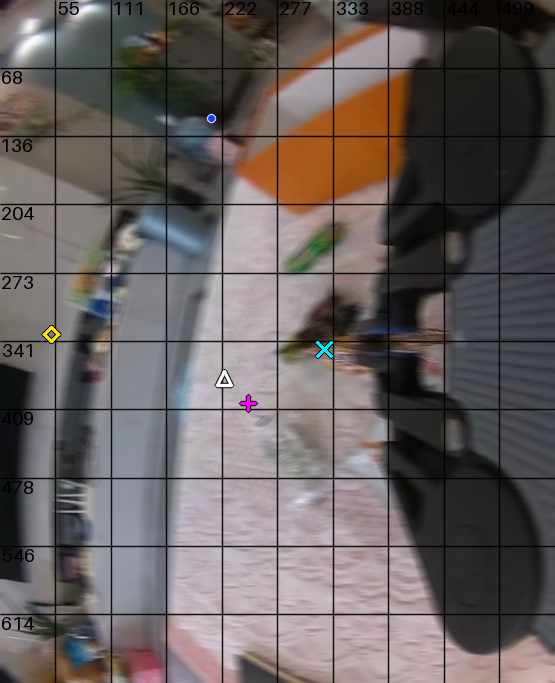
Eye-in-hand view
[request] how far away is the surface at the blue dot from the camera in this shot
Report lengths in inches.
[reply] 88.6 inches.
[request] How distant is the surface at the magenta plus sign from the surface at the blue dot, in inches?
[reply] 111.6 inches.
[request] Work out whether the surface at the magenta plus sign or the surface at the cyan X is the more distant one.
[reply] The surface at the magenta plus sign.
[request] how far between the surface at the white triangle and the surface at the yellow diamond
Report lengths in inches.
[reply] 60.8 inches.
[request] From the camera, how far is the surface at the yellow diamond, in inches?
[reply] 55.3 inches.
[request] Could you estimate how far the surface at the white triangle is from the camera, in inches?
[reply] 17.4 inches.
